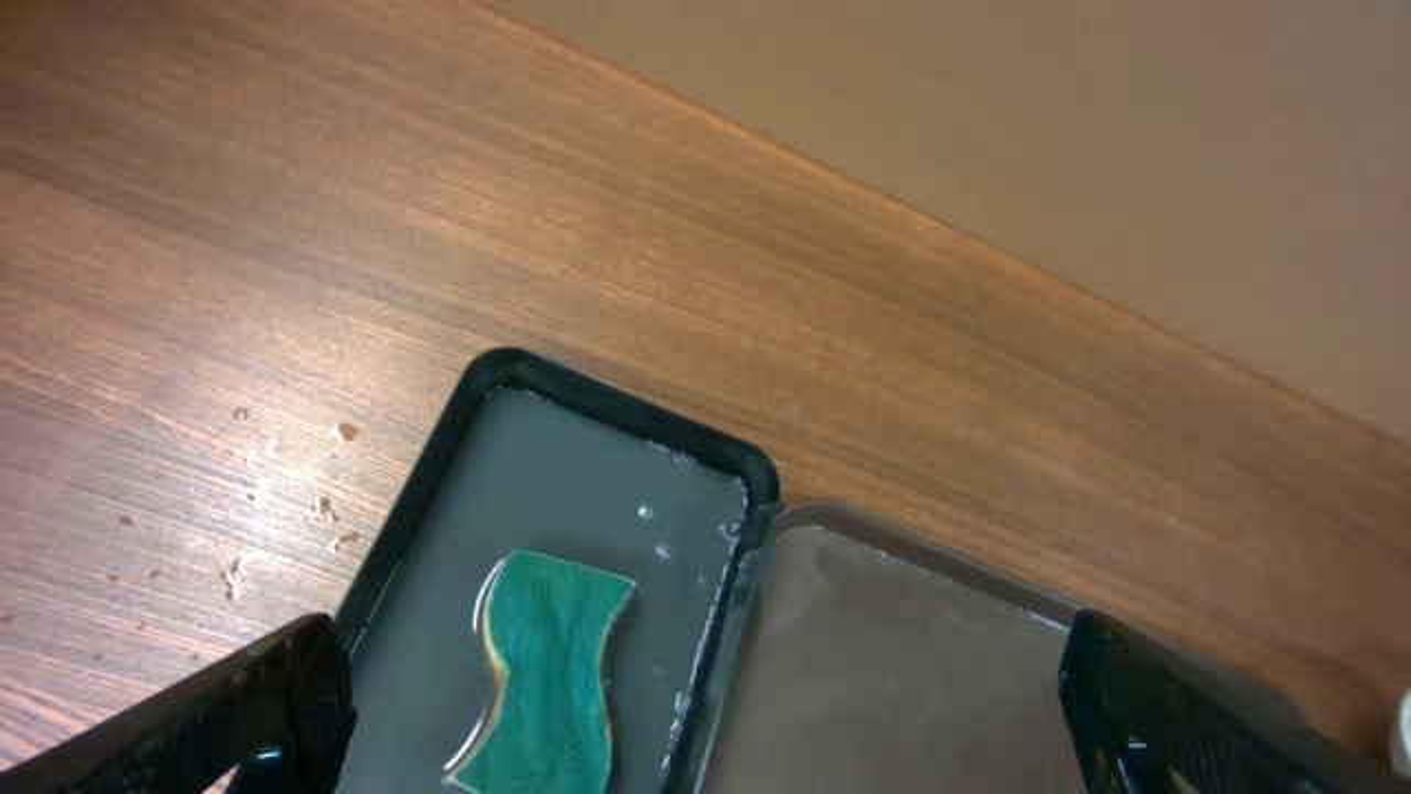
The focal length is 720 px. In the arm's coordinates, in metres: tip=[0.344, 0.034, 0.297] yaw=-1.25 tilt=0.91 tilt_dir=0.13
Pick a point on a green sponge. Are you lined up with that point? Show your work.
Green sponge: pixel (541, 750)
Where the gripper would land if lowered vertically: (557, 700)
Error right in the image: about -0.005 m
Error up in the image: about -0.022 m
Image right, in the arm's axes = (cos(yaw), sin(yaw)) = (cos(-1.25), sin(-1.25)) = (0.315, -0.949)
Image up, in the arm's axes = (-sin(yaw), cos(yaw)) = (0.949, 0.315)
Move = error right * image right + error up * image up = -0.005 * (0.315, -0.949) + (-0.022) * (0.949, 0.315) = (-0.022, -0.002) m
Goal = tip + move = (0.344, 0.034) + (-0.022, -0.002) = (0.322, 0.032) m
Distance to move = sqrt((-0.022)^2 + (-0.002)^2) = 0.022 m
Lined up (within 0.02 m)? 0.022 >= 0.02, so no
